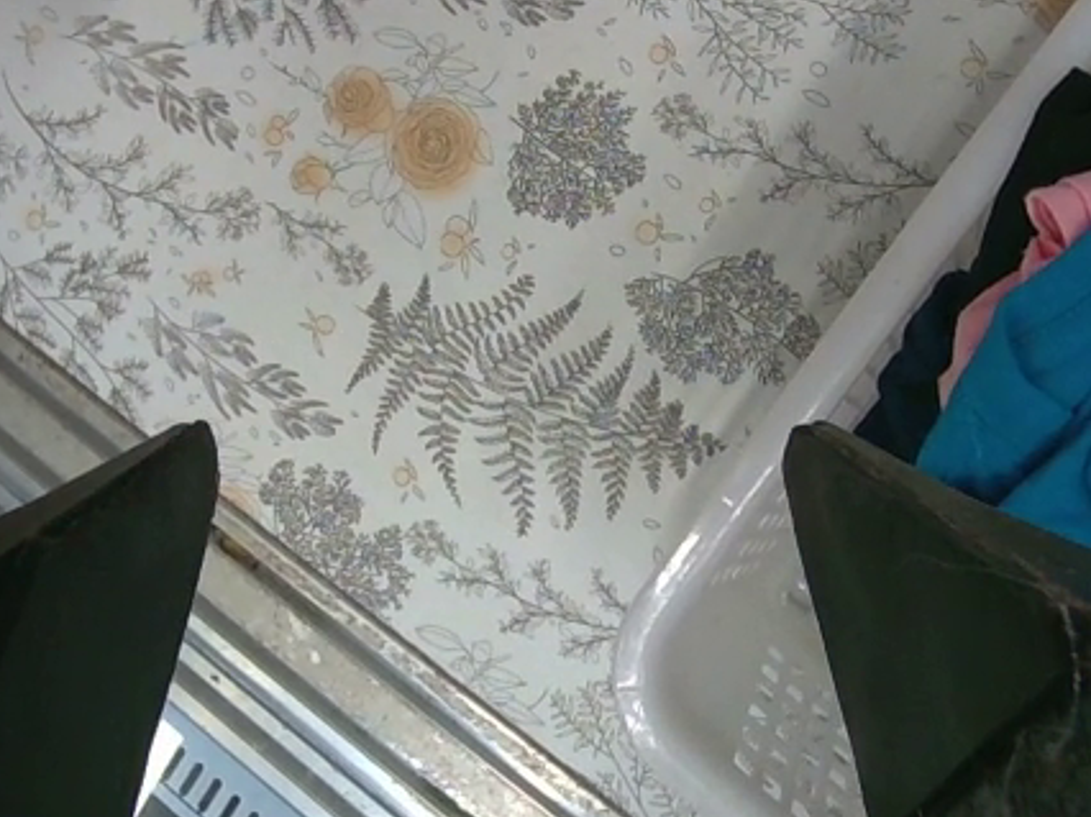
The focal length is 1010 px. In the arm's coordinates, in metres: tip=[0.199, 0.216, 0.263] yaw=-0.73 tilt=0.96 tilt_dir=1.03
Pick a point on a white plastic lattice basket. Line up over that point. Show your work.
White plastic lattice basket: pixel (728, 697)
Where the gripper would land: (680, 397)
Offset right in the picture ≈ 0.021 m
Offset up in the picture ≈ -0.094 m
Picture right, in the arm's axes = (cos(yaw), sin(yaw)) = (cos(-0.73), sin(-0.73)) = (0.745, -0.667)
Picture up, in the arm's axes = (-sin(yaw), cos(yaw)) = (0.667, 0.745)
Move = offset right × picture right + offset up × picture up = 0.021 × (0.745, -0.667) + (-0.094) × (0.667, 0.745) = (-0.047, -0.084) m
Goal = tip + move = (0.199, 0.216) + (-0.047, -0.084) = (0.152, 0.132) m
Distance to move = √((-0.047)² + (-0.084)²) = 0.096 m
Lined up before the move (within 0.02 m)? 0.096 ≥ 0.02, so no
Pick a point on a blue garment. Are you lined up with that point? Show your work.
Blue garment: pixel (1074, 428)
Where the gripper would land: (680, 397)
Offset right in the picture ≈ 0.110 m
Offset up in the picture ≈ -0.004 m
Picture right, in the arm's axes = (cos(yaw), sin(yaw)) = (cos(-0.73), sin(-0.73)) = (0.745, -0.667)
Picture up, in the arm's axes = (-sin(yaw), cos(yaw)) = (0.667, 0.745)
Move = offset right × picture right + offset up × picture up = 0.110 × (0.745, -0.667) + (-0.004) × (0.667, 0.745) = (0.079, -0.076) m
Goal = tip + move = (0.199, 0.216) + (0.079, -0.076) = (0.278, 0.140) m
Distance to move = √(0.079² + (-0.076)²) = 0.110 m
Lined up (within 0.02 m)? 0.110 ≥ 0.02, so no
